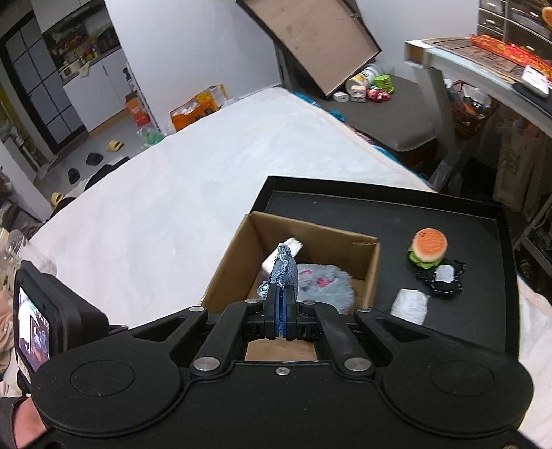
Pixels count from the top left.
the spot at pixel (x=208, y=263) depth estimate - 38.2 cm
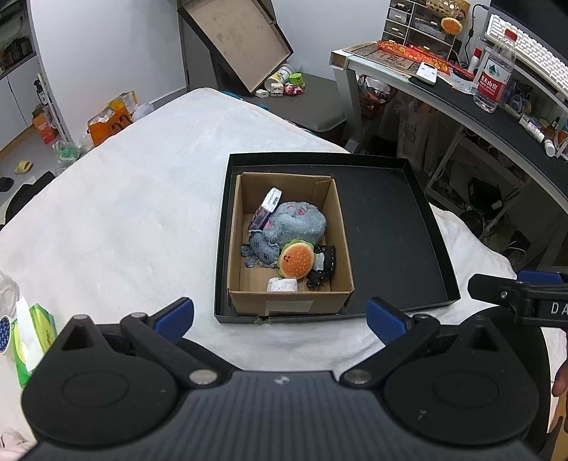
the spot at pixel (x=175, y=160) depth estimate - 56.6 cm
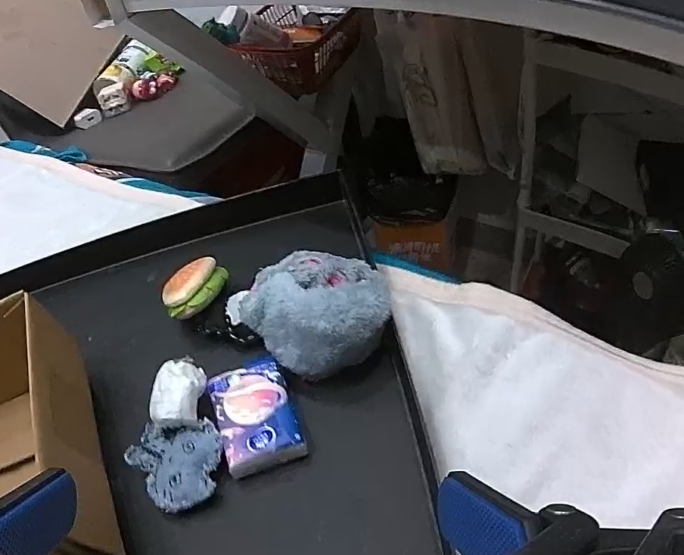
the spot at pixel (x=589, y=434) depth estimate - 32.1 cm
